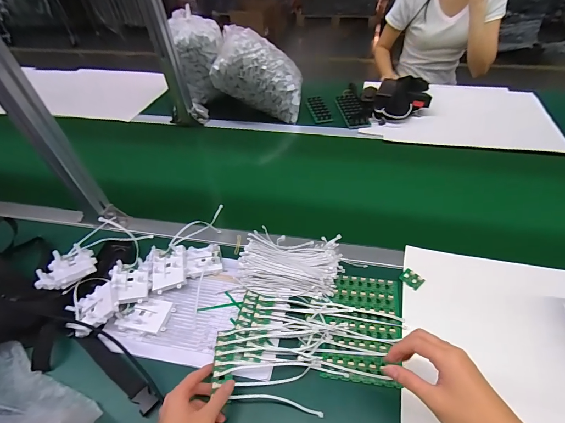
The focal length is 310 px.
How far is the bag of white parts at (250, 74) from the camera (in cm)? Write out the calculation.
Opposite edges: (218, 52), (301, 94)
Real span ≈ 28.8 cm
Apparent span = √((301 - 218)² + (94 - 52)²) = 93 px
Distance = focal length × real span / apparent span = 310 × 28.8 / 93 = 96.0 cm
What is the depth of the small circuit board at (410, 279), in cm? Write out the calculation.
Opposite edges: (402, 272), (421, 285)
Real span ≈ 4.3 cm
Apparent span = √((421 - 402)² + (285 - 272)²) = 23 px
Distance = focal length × real span / apparent span = 310 × 4.3 / 23 = 58.0 cm
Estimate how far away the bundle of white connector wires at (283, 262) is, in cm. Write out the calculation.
Opposite edges: (238, 263), (342, 268)
Real span ≈ 19.9 cm
Apparent span = √((342 - 238)² + (268 - 263)²) = 104 px
Distance = focal length × real span / apparent span = 310 × 19.9 / 104 = 59.3 cm
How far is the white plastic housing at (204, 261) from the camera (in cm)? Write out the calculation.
Opposite edges: (186, 261), (221, 261)
Real span ≈ 6.8 cm
Apparent span = 221 - 186 = 35 px
Distance = focal length × real span / apparent span = 310 × 6.8 / 35 = 60.2 cm
